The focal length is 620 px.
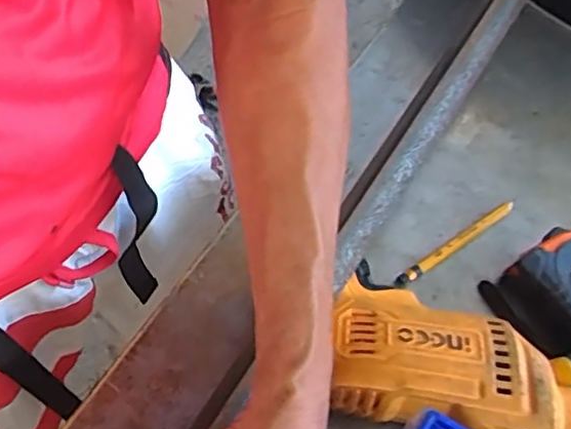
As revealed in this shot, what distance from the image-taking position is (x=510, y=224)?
55.6 cm

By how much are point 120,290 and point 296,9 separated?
0.329 meters

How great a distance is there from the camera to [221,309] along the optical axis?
48.1 cm

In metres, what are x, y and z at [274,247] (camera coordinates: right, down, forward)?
(-0.007, 0.018, 0.332)

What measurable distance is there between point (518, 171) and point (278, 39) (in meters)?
0.331

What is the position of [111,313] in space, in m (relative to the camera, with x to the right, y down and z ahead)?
(-0.180, 0.103, 0.620)

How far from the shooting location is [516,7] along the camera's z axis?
0.575m

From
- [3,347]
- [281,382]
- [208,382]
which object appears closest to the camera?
[281,382]

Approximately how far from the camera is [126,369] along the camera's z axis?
449 millimetres

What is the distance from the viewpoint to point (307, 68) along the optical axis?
32.6cm

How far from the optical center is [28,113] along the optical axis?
27.5 cm

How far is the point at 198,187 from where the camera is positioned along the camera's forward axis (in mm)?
544

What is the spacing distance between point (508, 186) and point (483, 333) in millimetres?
176

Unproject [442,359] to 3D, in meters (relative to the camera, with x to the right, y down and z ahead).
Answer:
(0.099, 0.094, 0.419)

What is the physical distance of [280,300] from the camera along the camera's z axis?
328mm

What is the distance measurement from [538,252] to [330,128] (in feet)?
0.798

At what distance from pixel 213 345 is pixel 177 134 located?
169 millimetres

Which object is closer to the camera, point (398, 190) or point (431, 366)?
point (431, 366)

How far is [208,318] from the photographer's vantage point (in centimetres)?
47.9

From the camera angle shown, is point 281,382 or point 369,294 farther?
point 369,294

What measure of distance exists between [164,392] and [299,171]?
0.216 meters

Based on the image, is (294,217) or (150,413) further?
(150,413)

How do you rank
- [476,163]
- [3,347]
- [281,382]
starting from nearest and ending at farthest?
[281,382]
[3,347]
[476,163]
